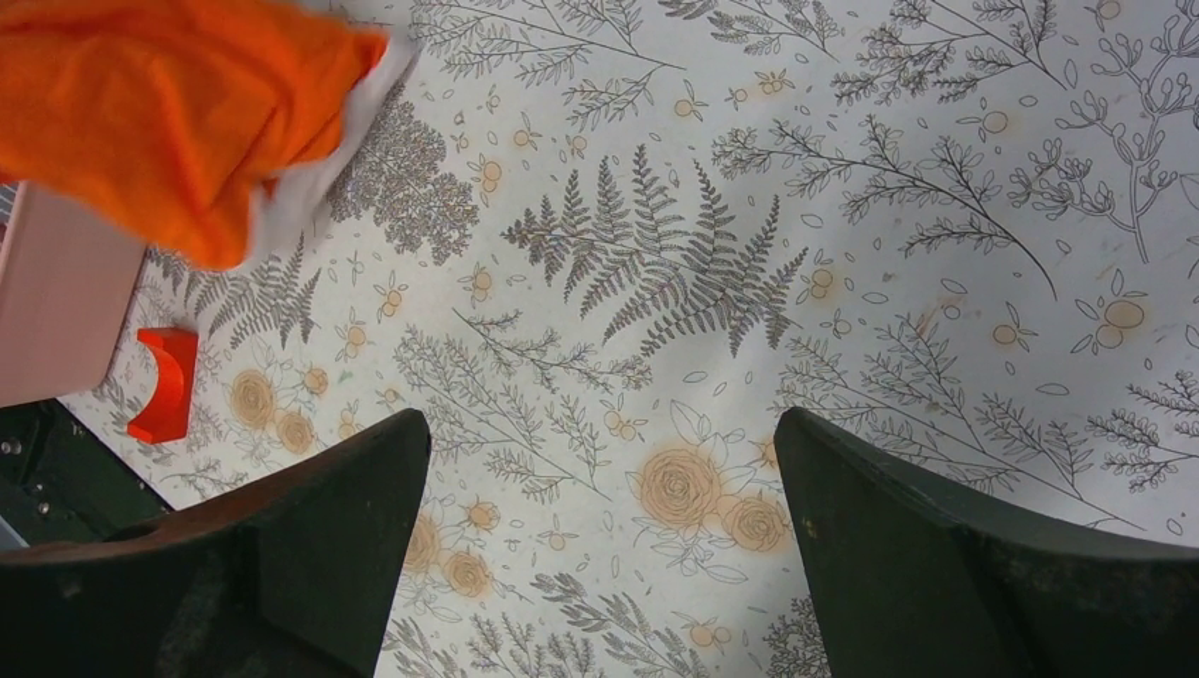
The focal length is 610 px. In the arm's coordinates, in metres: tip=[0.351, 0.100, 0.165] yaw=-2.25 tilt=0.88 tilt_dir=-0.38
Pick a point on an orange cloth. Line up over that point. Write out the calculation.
Orange cloth: at (173, 98)
Going straight down, the gripper lands at: (714, 368)
Error right in the image ≈ -0.235 m
Error up in the image ≈ 0.129 m
Image right, in the arm's axes = (cos(yaw), sin(yaw)) = (cos(-2.25), sin(-2.25)) = (-0.628, -0.778)
Image up, in the arm's axes = (-sin(yaw), cos(yaw)) = (0.778, -0.628)
Move = error right · image right + error up · image up = -0.235 · (-0.628, -0.778) + 0.129 · (0.778, -0.628) = (0.248, 0.102) m
New position = tip + move = (0.351, 0.100) + (0.248, 0.102) = (0.599, 0.202) m
Length of the move = √(0.248² + 0.102²) = 0.268 m
Already lined up (within 0.02 m)? 0.268 ≥ 0.02, so no
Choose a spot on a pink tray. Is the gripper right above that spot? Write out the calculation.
Pink tray: at (68, 257)
Going straight down, the gripper lands at: (714, 368)
Error right in the image ≈ -0.397 m
Error up in the image ≈ 0.065 m
Image right, in the arm's axes = (cos(yaw), sin(yaw)) = (cos(-2.25), sin(-2.25)) = (-0.628, -0.778)
Image up, in the arm's axes = (-sin(yaw), cos(yaw)) = (0.778, -0.628)
Move = error right · image right + error up · image up = -0.397 · (-0.628, -0.778) + 0.065 · (0.778, -0.628) = (0.300, 0.268) m
New position = tip + move = (0.351, 0.100) + (0.300, 0.268) = (0.651, 0.368) m
Length of the move = √(0.300² + 0.268²) = 0.402 m
Lined up (within 0.02 m)? 0.402 ≥ 0.02, so no
